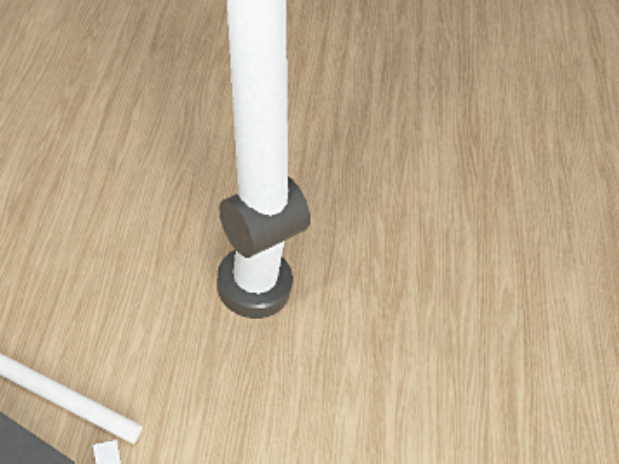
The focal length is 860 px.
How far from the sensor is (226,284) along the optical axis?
1.233 meters

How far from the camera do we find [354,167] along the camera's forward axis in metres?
1.450

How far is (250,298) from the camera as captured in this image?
48.23 inches

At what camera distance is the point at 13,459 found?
3.207 ft

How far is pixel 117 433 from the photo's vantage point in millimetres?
1098

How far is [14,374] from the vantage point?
1.116m

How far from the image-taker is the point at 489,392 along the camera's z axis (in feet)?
4.039
